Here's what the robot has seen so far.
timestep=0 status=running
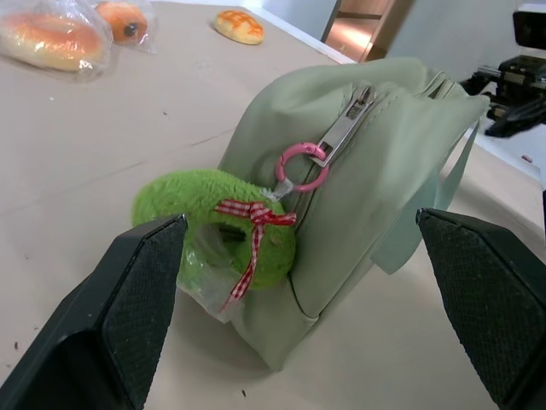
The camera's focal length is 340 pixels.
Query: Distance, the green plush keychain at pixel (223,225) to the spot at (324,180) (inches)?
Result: ~2.0 inches
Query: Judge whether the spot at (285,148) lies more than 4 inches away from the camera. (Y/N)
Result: Y
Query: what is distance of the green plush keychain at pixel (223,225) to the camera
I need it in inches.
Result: ~6.0 inches
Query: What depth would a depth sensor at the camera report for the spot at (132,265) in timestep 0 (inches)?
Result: ~2.7 inches
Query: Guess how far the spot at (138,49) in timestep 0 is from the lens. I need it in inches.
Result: ~18.0 inches
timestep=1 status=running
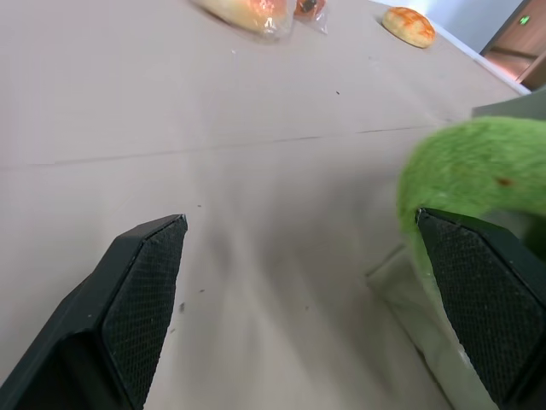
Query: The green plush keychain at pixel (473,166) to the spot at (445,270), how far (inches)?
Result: ~1.7 inches
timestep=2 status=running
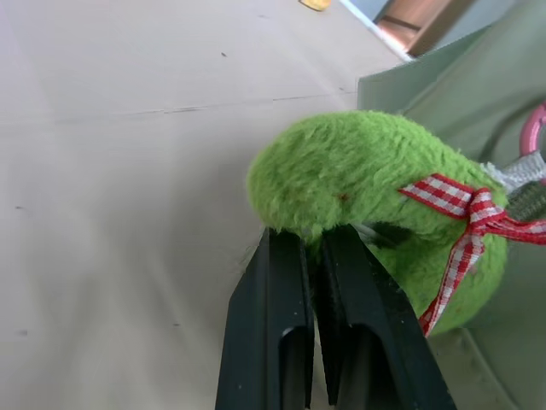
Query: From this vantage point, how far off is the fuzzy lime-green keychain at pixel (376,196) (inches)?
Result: ~3.1 inches
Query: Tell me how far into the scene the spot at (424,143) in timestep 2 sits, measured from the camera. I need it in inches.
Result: ~3.2 inches
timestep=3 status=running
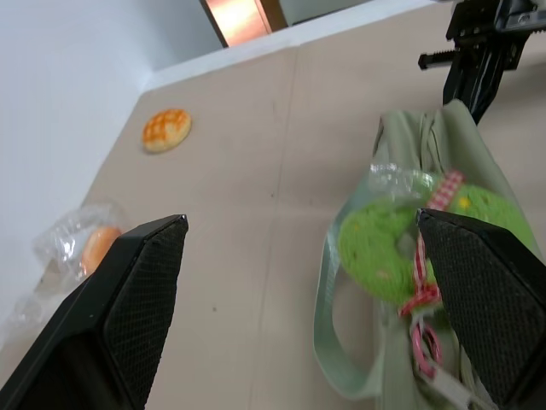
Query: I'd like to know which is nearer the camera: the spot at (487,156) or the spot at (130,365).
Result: the spot at (130,365)
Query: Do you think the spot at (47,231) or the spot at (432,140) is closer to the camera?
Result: the spot at (432,140)
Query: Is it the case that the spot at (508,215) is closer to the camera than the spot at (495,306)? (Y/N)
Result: N
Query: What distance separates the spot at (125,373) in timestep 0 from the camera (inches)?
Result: ~2.5 inches
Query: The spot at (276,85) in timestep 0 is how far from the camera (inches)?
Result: ~7.0 inches
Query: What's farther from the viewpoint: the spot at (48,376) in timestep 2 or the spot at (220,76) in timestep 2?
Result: the spot at (220,76) in timestep 2
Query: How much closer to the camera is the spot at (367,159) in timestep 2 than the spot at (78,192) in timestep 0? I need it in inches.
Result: 6.8 inches
